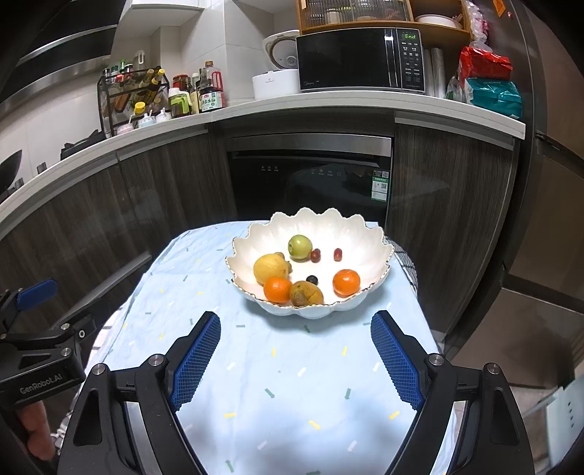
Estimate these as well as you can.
What's the distance to the scalloped bowl @ (369, 234) from the camera position (millimetres)?
419
What's the distance to pixel (115, 163) from the camera position (millimetres)?
456
What's the distance to pixel (241, 164) from the camera position (millimetres)?
761
What's the distance to pixel (396, 187) from the camera position (millimetres)?
526
What's the distance to pixel (458, 232) from the camera position (millimetres)?
484
